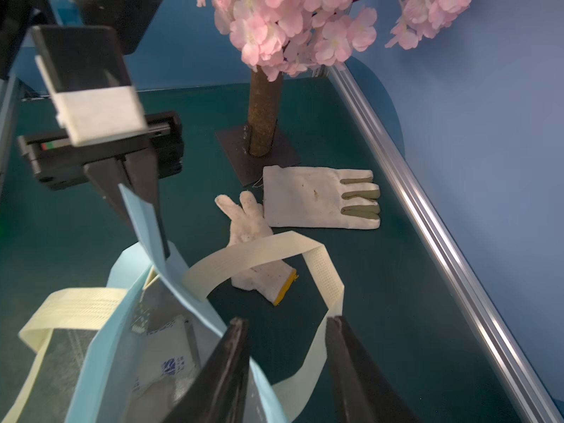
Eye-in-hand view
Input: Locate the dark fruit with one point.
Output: No dark fruit in view, so I can't say.
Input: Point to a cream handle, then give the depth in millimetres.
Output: column 326, row 289, 168 millimeters
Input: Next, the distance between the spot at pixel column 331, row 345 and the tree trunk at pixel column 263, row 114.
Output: About 392 millimeters, straight-line.
